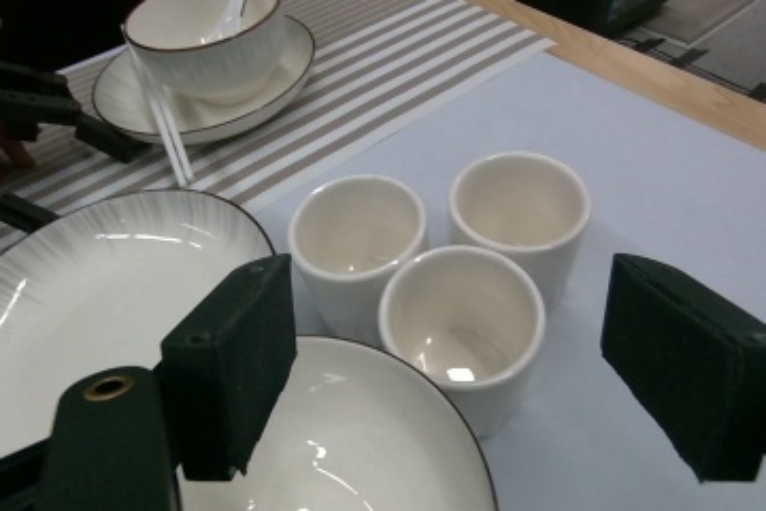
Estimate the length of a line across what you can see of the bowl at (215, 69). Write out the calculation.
Physical span ≈ 9.8 cm
Edges: (137, 52), (281, 52)
Span in the image = 281 − 137 = 144 px
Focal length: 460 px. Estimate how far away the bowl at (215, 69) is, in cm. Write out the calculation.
Depth = focal length × physical span ÷ span in the image = 460 × 9.8 ÷ 144 = 31.3 cm
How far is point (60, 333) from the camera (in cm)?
25.4
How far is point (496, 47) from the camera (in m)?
0.41
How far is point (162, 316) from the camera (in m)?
0.26
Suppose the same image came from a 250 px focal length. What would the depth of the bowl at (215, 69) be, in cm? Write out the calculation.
Depth = focal length × physical span ÷ span in the image = 250 × 9.8 ÷ 144 = 17.0 cm
